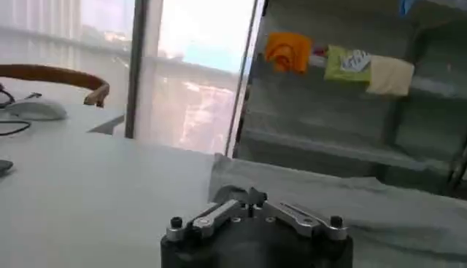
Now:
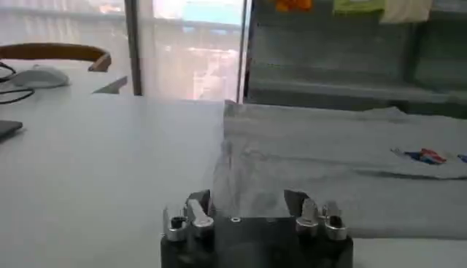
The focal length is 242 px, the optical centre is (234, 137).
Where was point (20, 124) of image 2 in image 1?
[11, 163]
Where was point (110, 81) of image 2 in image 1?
[107, 119]
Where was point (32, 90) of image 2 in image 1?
[28, 123]
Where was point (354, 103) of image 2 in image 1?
[339, 160]
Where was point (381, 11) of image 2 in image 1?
[367, 83]
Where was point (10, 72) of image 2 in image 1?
[7, 99]
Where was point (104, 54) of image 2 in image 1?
[103, 84]
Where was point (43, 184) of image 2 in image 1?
[24, 242]
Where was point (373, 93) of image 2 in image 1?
[358, 154]
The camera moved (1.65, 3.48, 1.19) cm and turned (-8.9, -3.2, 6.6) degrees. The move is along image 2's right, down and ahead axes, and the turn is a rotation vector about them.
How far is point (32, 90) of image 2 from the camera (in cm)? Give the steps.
In image 1: (28, 123)
Lens distortion: small
Corrected for the turn = (28, 123) rotated by (8.9, 3.2, -6.6) degrees = (45, 109)
Disparity in y = 109 - 90 = 19 px
Pixels from centre = 109 - 137 = -28 px
Depth = (focal length · move down - pixels from centre · move ahead) / disparity = (242 · 3.48 - (-28) · 1.19) / 19 = (842.16 - (-33.32)) / 19 = 875.48 / 19 = 46.1 cm
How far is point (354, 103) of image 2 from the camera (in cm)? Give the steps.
In image 1: (339, 160)
Lens distortion: small
Corrected for the turn = (339, 160) rotated by (8.9, 3.2, -6.6) degrees = (355, 109)
Disparity in y = 109 - 103 = 6 px, too small to triangulate
Depth by eye ≈ 142.7 cm
